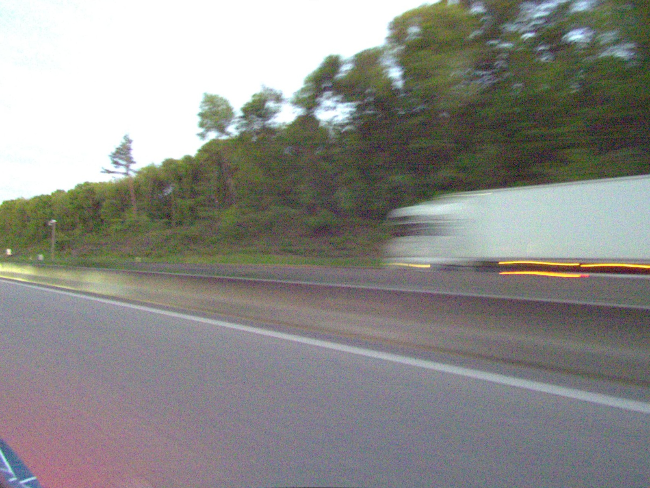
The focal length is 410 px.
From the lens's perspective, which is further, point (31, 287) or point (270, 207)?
point (270, 207)

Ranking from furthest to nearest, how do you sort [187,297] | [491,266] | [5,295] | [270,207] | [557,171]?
[270,207] > [557,171] > [491,266] > [5,295] > [187,297]

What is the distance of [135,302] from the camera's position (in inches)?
457

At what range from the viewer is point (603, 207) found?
1420cm

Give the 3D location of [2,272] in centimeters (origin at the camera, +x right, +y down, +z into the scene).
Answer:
(-1868, 158, 2307)

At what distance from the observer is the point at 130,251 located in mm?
68443

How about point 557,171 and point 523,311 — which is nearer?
point 523,311

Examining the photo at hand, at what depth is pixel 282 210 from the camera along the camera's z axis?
49.8 metres

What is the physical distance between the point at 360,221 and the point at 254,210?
22488mm

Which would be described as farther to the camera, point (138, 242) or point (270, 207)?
point (138, 242)

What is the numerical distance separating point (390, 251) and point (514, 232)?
18.3 meters

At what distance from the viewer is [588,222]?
47.5ft

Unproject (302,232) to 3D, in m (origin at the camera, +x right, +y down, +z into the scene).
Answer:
(-2.64, -1.25, 46.11)

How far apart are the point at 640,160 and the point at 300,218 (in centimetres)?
2938

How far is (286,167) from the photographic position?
5479cm

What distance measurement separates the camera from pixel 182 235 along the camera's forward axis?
198 ft

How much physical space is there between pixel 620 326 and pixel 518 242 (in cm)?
1212

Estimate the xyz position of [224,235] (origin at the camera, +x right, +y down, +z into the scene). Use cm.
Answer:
(-1396, -112, 5568)

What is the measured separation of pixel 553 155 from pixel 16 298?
38.9 meters

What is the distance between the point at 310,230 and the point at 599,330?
39.8 meters

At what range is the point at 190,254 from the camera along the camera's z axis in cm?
5384

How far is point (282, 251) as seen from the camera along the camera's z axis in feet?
139

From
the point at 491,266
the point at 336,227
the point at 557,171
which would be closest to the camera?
the point at 491,266
